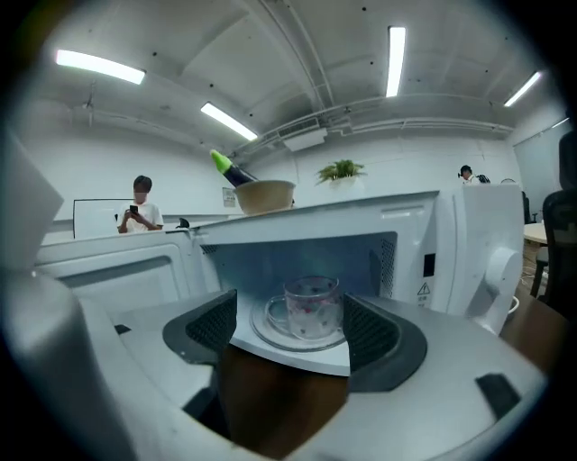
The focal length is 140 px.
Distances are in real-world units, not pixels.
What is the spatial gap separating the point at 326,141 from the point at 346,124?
0.771 metres

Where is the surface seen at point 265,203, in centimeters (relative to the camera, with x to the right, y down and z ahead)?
(-4.1, -4.3, 23.1)

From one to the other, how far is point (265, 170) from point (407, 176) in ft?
12.007

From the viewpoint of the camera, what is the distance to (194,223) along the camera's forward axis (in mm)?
2731

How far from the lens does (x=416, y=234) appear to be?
0.395 ft

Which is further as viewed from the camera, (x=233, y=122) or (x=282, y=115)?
(x=282, y=115)

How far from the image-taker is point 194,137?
2193 mm

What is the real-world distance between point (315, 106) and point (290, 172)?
1.714 m

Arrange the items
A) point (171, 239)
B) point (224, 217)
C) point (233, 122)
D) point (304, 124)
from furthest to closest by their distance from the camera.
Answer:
point (224, 217), point (304, 124), point (233, 122), point (171, 239)

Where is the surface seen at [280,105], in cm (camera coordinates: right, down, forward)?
(-17.5, -260.5, 230.3)

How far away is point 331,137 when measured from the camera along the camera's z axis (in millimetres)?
2938

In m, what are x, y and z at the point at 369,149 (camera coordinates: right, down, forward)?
(1.828, -1.823, 2.592)

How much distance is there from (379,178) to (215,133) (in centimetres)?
389.6

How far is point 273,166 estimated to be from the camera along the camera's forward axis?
373.2 centimetres

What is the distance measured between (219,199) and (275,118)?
246.2 centimetres

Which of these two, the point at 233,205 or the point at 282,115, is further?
the point at 233,205

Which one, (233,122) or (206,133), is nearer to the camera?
(233,122)

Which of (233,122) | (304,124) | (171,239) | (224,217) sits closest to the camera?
(171,239)

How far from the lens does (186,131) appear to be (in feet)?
6.603

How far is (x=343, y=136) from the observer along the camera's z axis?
279.9cm

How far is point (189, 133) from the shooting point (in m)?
2.087

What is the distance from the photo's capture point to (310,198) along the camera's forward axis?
11.010ft

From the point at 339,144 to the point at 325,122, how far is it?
0.656 m
